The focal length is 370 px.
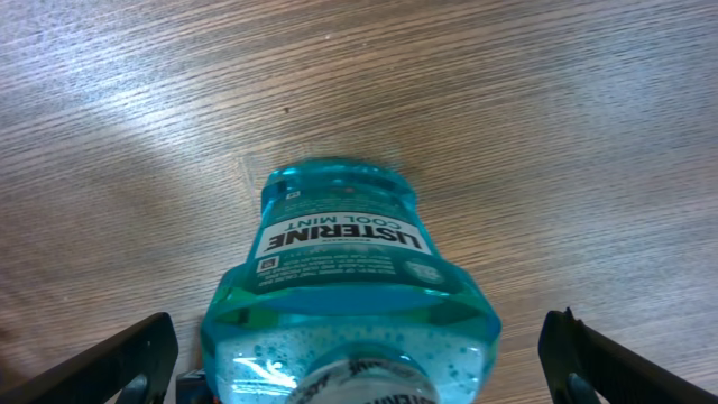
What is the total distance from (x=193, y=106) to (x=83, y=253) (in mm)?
112

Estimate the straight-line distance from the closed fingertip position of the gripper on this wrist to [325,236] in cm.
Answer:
3.1

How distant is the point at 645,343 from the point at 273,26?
0.338 m

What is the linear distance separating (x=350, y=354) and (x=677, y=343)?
323 mm

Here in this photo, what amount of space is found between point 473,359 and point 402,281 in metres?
0.025

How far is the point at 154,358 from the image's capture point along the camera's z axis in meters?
0.086

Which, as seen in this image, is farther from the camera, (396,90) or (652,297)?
(652,297)

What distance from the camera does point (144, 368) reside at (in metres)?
0.082

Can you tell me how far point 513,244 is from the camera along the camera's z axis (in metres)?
0.232

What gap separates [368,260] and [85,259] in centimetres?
19.9

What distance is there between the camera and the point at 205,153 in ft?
0.642

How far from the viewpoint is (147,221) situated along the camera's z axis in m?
0.207

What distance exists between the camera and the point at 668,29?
0.630ft

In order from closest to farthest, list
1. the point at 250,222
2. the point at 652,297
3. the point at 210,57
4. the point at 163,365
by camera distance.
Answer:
the point at 163,365, the point at 210,57, the point at 250,222, the point at 652,297

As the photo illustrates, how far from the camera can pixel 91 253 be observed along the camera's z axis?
0.691 ft

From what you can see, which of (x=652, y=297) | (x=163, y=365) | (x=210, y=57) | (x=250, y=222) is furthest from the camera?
(x=652, y=297)

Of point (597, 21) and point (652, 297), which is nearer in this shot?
point (597, 21)

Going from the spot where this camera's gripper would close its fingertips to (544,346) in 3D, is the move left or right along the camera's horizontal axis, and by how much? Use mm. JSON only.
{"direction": "right", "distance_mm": 49}

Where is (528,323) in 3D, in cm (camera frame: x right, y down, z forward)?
(12.0, 8.6, 25.7)

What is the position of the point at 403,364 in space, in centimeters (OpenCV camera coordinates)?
(1.0, 3.6, 8.1)

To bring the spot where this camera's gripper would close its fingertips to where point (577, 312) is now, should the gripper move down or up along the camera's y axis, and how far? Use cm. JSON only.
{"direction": "down", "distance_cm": 4.5}

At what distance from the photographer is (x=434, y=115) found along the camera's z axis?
0.651 feet

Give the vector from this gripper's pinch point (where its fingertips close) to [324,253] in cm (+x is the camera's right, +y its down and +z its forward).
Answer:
(-0.9, -2.0, 0.8)

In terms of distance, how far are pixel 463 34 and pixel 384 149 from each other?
0.234 feet

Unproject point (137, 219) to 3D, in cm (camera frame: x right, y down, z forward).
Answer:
(-12.6, 0.9, 20.6)

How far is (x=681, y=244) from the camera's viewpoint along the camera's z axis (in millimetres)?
243

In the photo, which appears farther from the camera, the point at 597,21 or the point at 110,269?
the point at 110,269
